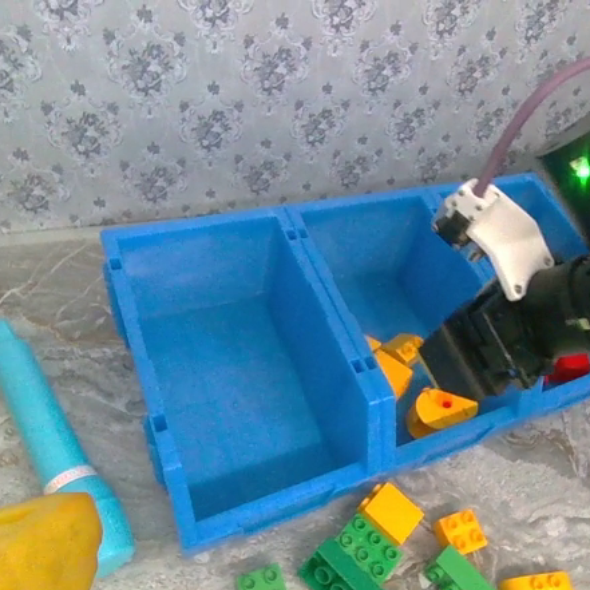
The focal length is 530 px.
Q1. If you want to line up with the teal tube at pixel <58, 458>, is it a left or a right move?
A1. Left

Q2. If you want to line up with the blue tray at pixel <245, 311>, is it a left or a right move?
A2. Left

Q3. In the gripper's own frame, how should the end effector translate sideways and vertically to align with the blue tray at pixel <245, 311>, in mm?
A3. Left by 112mm, down by 144mm

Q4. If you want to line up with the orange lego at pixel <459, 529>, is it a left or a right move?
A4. Right

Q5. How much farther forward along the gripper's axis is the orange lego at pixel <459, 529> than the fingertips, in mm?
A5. Approx. 247mm

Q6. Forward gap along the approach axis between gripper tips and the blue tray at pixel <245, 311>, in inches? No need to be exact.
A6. Approx. 16in

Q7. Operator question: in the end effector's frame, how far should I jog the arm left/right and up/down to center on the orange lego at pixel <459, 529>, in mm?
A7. Right by 84mm, down by 267mm

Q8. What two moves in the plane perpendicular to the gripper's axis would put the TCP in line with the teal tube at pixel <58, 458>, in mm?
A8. Left by 214mm, down by 177mm

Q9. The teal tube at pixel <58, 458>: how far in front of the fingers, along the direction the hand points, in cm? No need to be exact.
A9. Approx. 22cm

